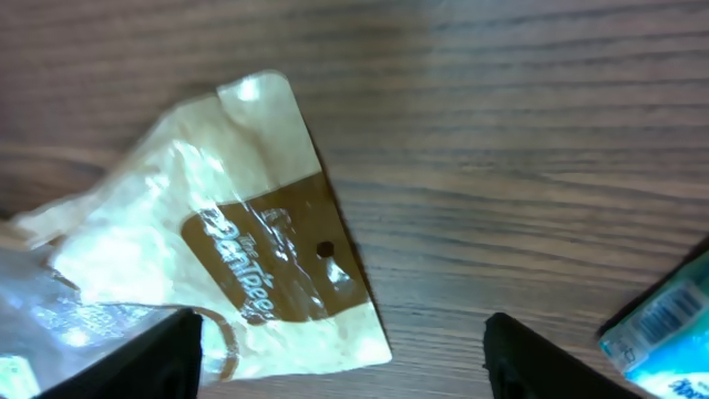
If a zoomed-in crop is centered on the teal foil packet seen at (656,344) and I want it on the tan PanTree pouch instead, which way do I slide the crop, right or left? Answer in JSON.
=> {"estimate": "left"}
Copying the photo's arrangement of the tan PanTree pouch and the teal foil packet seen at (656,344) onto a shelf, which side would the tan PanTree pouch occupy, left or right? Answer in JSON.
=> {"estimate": "left"}
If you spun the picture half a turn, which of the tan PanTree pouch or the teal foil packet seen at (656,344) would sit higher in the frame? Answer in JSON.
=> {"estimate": "the teal foil packet"}
